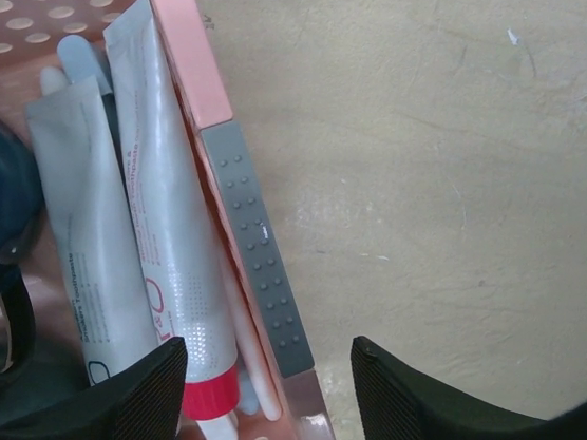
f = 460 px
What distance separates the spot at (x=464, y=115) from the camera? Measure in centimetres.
Roughly 22.8 centimetres.

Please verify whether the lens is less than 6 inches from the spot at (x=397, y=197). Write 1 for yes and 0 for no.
0

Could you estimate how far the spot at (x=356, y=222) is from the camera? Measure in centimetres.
Approximately 22.5 centimetres.

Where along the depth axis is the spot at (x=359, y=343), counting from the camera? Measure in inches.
I'd estimate 5.3 inches.

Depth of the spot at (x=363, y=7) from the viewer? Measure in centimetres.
The camera is 21.5 centimetres from the spot at (x=363, y=7).

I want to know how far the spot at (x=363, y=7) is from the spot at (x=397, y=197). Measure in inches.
Straight line: 3.6 inches.

